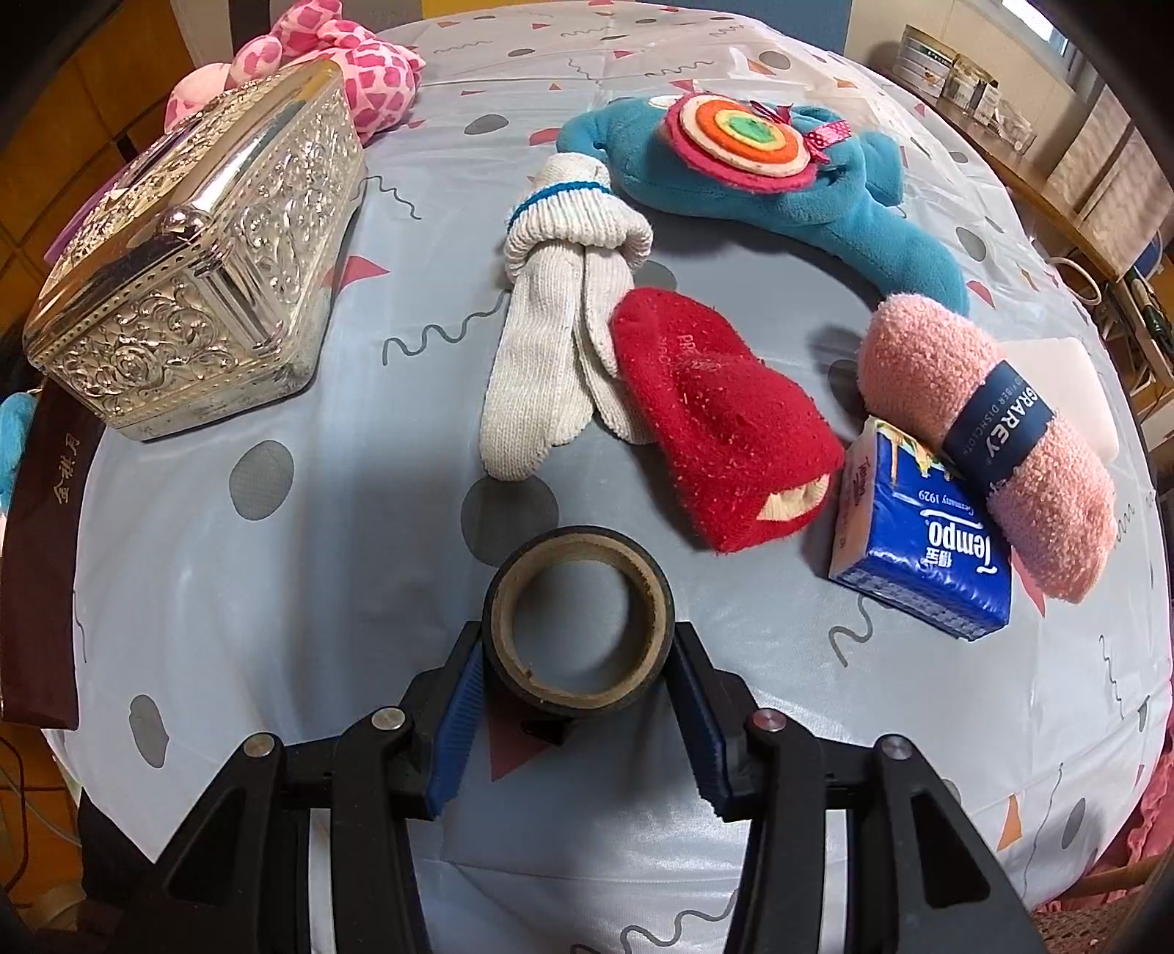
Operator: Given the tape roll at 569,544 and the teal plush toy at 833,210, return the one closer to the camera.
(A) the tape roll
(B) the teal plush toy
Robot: (A)
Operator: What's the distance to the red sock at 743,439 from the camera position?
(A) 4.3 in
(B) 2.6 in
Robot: (A)
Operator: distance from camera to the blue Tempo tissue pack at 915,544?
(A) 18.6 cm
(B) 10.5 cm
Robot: (B)
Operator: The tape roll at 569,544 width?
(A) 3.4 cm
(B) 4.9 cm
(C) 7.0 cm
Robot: (B)
